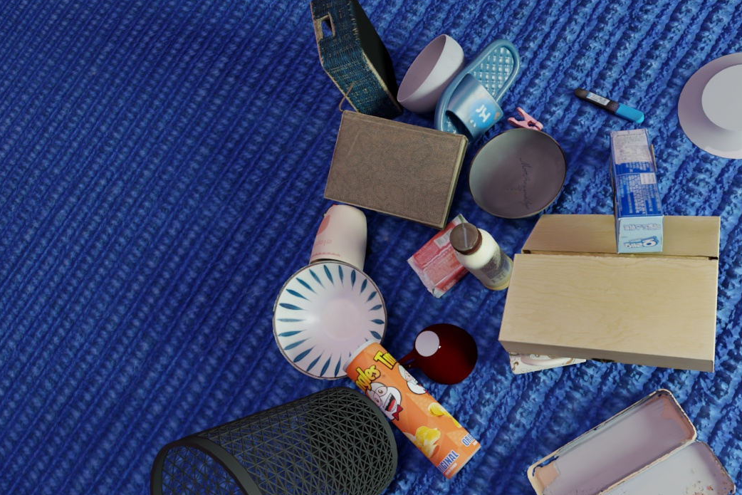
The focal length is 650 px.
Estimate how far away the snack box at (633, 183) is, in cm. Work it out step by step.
Opposite edges: (632, 129), (642, 253)
Actual size across the view ≈ 16.4 cm
Size in the image = √((642 − 632)² + (253 − 129)²) = 124 px
Distance = focal length × actual size ÷ size in the image = 650 × 16.4 ÷ 124 = 86.0 cm
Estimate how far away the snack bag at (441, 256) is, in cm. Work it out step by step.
Opposite edges: (411, 268), (466, 220)
Actual size across the view ≈ 11.2 cm
Size in the image = √((466 − 411)² + (268 − 220)²) = 73 px
Distance = focal length × actual size ÷ size in the image = 650 × 11.2 ÷ 73 = 99.7 cm
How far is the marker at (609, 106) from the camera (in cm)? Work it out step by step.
Opposite edges: (574, 91), (644, 119)
Actual size across the view ≈ 11.6 cm
Size in the image = √((644 − 574)² + (119 − 91)²) = 75 px
Distance = focal length × actual size ÷ size in the image = 650 × 11.6 ÷ 75 = 100.5 cm
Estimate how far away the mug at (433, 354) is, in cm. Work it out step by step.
Opposite edges: (415, 339), (474, 366)
Actual size across the view ≈ 9.3 cm
Size in the image = √((474 − 415)² + (366 − 339)²) = 65 px
Distance = focal length × actual size ÷ size in the image = 650 × 9.3 ÷ 65 = 93.0 cm
